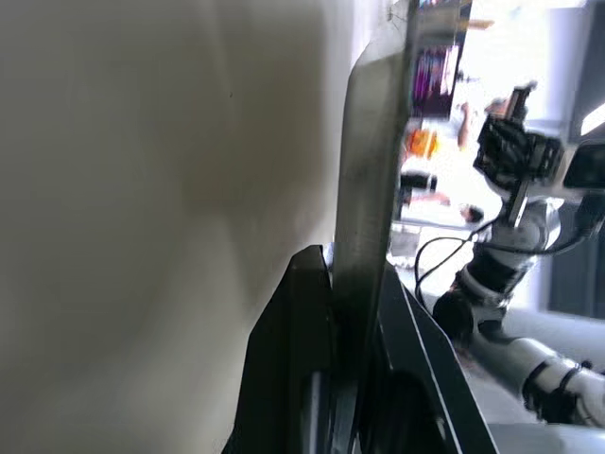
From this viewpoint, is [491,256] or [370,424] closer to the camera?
[370,424]

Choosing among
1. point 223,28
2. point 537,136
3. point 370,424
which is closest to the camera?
point 370,424

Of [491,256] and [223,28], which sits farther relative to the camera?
[491,256]

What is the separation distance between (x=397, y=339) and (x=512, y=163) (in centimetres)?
32.3

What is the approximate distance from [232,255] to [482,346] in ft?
1.342

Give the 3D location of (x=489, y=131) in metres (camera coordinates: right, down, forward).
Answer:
(0.168, -0.087, 0.330)

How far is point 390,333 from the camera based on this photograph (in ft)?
0.208

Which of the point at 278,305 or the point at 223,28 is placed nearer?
the point at 278,305

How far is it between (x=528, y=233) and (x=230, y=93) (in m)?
0.385

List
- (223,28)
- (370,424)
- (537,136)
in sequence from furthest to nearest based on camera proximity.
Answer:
(537,136), (223,28), (370,424)

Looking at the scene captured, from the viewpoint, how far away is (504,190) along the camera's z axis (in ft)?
1.106

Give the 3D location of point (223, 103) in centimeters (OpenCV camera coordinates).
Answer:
(-2.3, -3.7, 10.9)

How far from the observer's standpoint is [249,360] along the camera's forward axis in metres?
0.064

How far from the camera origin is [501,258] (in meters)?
0.420

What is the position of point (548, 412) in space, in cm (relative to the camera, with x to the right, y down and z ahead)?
(25.8, 19.3, 38.4)

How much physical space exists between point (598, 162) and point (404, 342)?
13.76 inches

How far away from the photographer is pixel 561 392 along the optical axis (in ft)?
1.237

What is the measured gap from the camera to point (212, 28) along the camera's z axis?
10.0cm

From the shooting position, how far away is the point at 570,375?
14.97 inches

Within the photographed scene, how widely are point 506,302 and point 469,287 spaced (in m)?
0.046

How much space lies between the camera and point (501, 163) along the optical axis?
1.080ft

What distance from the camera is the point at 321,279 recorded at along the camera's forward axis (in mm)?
75

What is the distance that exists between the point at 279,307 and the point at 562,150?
34.7cm
